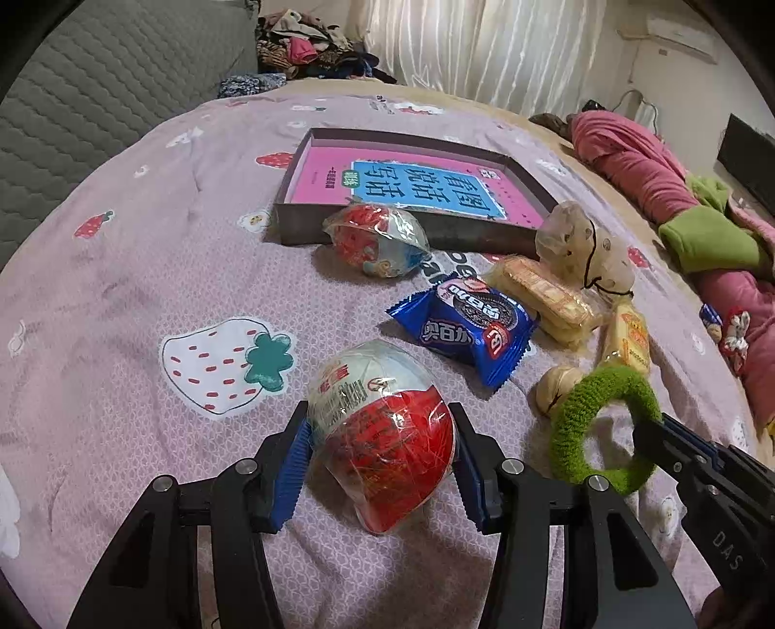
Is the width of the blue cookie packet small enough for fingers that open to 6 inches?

Yes.

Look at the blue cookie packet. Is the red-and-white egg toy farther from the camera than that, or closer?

Closer.

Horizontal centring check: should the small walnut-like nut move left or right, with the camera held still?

Left.

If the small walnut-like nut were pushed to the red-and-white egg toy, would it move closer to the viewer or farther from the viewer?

Closer.

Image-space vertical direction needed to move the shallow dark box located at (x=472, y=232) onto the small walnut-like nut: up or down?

Down.

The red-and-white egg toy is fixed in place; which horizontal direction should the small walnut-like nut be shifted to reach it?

Left.

